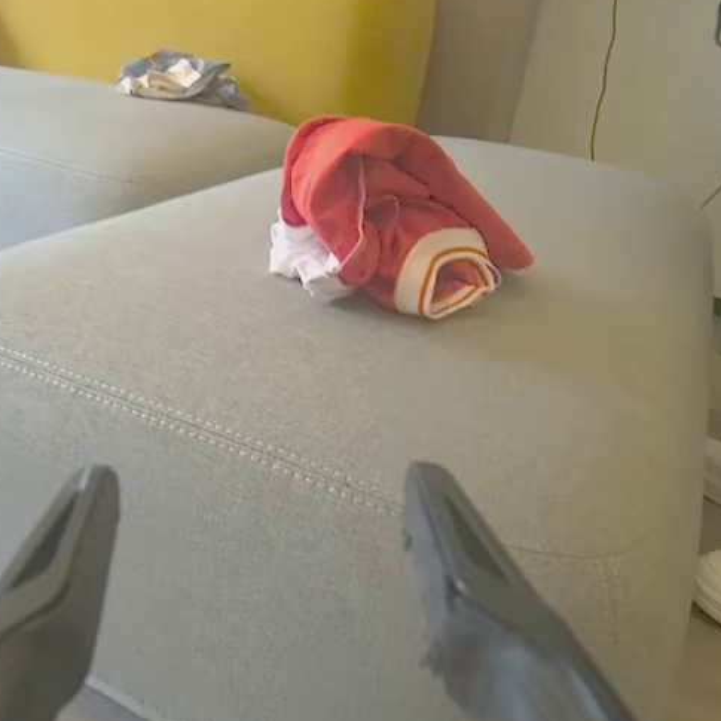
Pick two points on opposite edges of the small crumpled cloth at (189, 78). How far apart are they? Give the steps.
Physical size ≈ 19.3 cm
Endpoints: (121, 69), (240, 85)
Size in the image = sqrt((240 - 121)^2 + (85 - 69)^2) = 120 px
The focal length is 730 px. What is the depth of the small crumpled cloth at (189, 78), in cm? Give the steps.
Distance from the camera = focal length * physical size / size in the image = 730 * 19.3 / 120 = 117.4 cm
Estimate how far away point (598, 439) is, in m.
0.405
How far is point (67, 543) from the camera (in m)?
0.089
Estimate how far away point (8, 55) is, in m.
1.471
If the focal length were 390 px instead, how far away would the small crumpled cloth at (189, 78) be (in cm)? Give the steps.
Distance from the camera = focal length * physical size / size in the image = 390 * 19.3 / 120 = 62.7 cm
